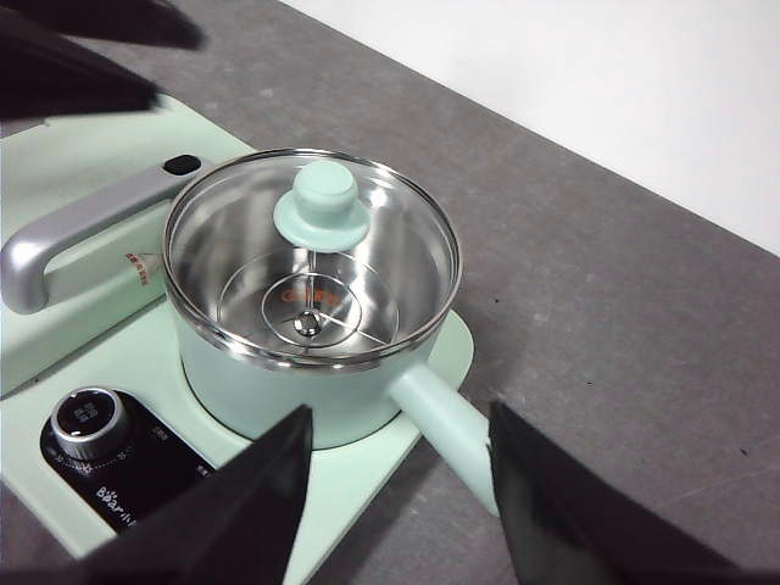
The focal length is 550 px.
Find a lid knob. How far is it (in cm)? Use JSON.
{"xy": [321, 216], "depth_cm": 26.7}
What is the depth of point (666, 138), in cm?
62.4
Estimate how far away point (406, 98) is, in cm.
70.3
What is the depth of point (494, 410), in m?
0.12
